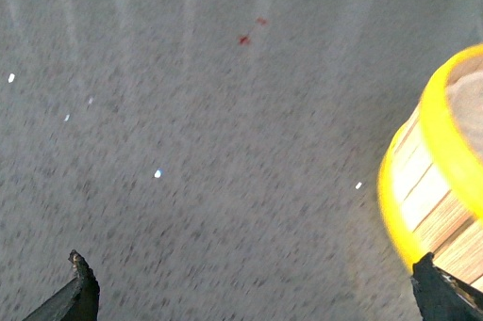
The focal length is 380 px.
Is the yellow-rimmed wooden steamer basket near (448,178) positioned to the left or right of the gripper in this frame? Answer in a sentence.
To line up with the yellow-rimmed wooden steamer basket near (448,178), the gripper must shift right.

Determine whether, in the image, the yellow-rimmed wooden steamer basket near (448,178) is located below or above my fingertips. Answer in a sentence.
In the image, the yellow-rimmed wooden steamer basket near (448,178) is above the fingertips.

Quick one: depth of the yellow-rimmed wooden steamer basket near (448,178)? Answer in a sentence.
The yellow-rimmed wooden steamer basket near (448,178) appears at a camera distance of 17.1 cm.

